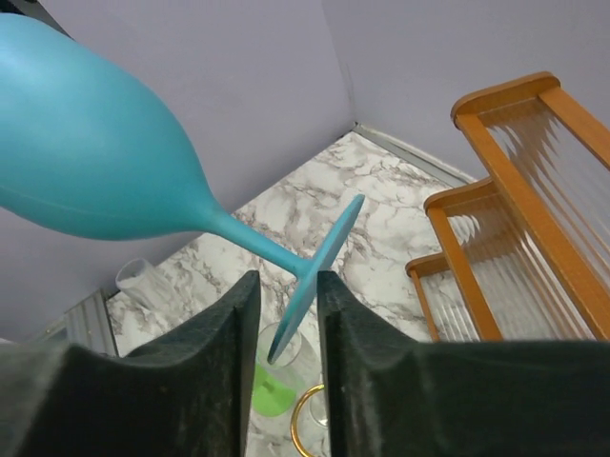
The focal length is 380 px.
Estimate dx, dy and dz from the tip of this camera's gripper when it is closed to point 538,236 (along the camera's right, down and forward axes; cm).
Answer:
(18.4, -1.3, 13.5)

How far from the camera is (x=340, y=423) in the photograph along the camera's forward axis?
6.6 cm

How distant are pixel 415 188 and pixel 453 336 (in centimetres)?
32.0

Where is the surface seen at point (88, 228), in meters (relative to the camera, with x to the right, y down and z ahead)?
(-0.089, -0.001, 0.151)

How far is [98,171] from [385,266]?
568 mm

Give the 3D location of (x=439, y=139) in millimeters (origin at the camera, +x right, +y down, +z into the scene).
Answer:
(265, -181, 745)

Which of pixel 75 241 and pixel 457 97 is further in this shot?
pixel 75 241

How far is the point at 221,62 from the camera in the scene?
73.6 cm

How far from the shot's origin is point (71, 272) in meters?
0.80

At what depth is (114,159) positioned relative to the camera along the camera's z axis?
14.0cm

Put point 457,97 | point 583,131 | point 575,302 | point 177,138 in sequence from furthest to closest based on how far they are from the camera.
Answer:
point 457,97 → point 583,131 → point 575,302 → point 177,138

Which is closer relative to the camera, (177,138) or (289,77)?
(177,138)

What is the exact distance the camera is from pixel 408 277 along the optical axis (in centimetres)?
63.1

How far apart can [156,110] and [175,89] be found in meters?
0.63

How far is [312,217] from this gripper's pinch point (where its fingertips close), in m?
0.65

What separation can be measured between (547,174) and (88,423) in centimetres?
39.0

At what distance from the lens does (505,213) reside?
0.51 m

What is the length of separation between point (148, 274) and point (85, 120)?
0.47m

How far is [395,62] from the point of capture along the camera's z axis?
0.72 m

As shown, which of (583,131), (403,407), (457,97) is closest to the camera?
(403,407)

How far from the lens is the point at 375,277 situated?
0.65 metres

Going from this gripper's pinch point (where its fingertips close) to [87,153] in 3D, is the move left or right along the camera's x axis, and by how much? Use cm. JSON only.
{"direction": "left", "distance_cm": 7.4}

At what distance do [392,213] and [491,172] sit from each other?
1.270 feet

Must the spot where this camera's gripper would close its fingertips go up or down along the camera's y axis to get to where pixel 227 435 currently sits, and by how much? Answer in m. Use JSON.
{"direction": "down", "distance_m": 0.024}

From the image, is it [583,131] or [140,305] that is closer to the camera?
[583,131]

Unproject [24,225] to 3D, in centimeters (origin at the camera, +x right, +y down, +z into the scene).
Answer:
(-53.2, -1.0, 69.8)

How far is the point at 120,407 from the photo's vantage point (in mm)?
40
